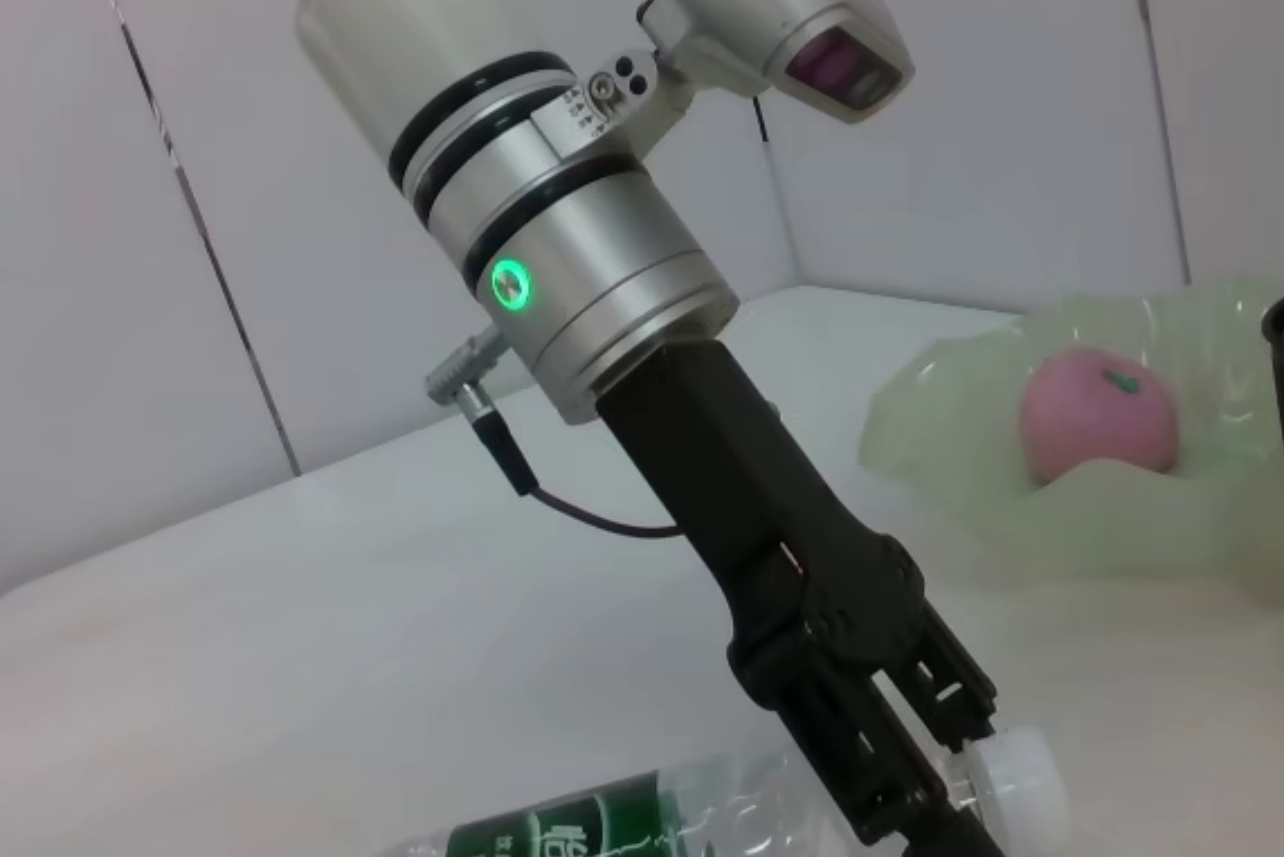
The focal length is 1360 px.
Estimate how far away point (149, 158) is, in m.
0.86
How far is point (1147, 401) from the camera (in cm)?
55.2
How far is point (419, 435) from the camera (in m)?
0.94
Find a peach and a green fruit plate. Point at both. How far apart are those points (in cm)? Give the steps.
Peach: at (1100, 417), depth ≈ 54.6 cm
Green fruit plate: at (970, 464), depth ≈ 58.5 cm
Offset across the image ≈ 5.0 cm
Depth offset = 58.5 - 54.6 = 3.9 cm
Straight-line distance = √(offset across the image² + depth offset²) = √(5.0² + 3.9²) = 6.3 cm
